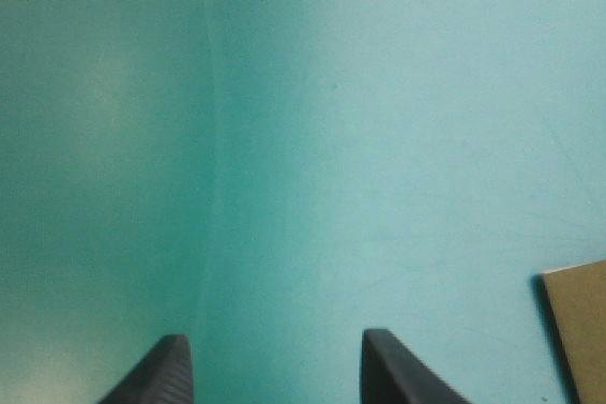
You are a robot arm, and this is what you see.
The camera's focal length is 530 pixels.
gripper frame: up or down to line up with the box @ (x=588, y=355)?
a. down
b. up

a.

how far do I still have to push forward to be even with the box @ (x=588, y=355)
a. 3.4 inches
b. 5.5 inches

b.

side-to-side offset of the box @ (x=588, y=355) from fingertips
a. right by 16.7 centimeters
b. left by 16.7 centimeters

a.

